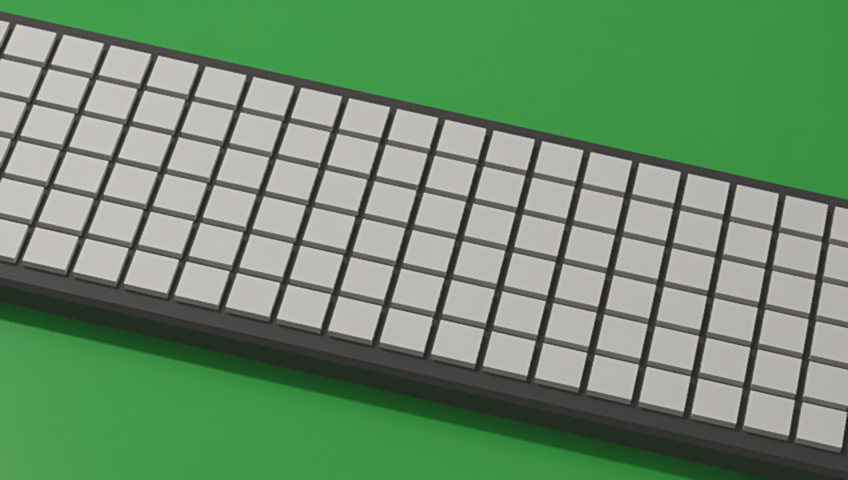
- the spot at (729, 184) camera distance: 42 in
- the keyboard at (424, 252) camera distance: 40 in
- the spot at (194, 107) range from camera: 42 in
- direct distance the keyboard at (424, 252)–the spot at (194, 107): 4 in
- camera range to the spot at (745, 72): 44 in
